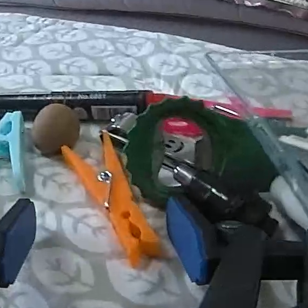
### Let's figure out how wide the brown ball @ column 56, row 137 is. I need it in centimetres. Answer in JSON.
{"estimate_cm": 2.5}

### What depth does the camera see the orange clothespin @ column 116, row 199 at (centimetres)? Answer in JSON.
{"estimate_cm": 16.3}

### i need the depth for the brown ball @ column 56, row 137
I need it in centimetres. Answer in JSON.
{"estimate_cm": 19.6}

